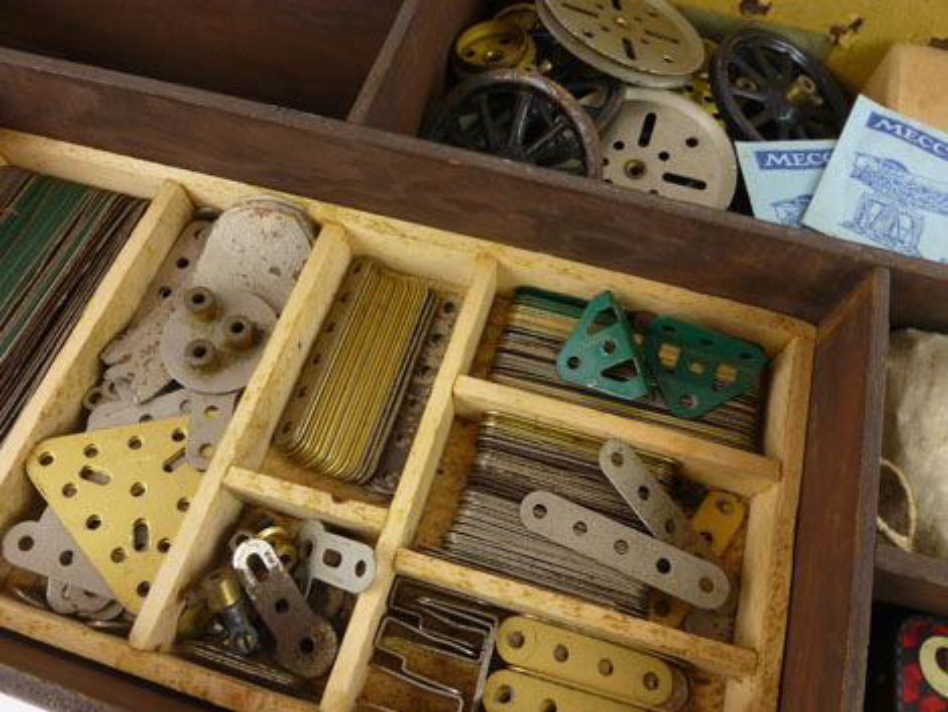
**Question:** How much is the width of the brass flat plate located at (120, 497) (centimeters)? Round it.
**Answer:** About 5 cm across.

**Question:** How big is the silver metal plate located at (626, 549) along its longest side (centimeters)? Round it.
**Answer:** Around 6 cm, longest side.

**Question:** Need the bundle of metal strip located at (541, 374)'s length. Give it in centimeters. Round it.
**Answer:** Roughly 8 cm.

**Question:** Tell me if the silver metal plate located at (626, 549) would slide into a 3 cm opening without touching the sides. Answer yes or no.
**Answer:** Yes

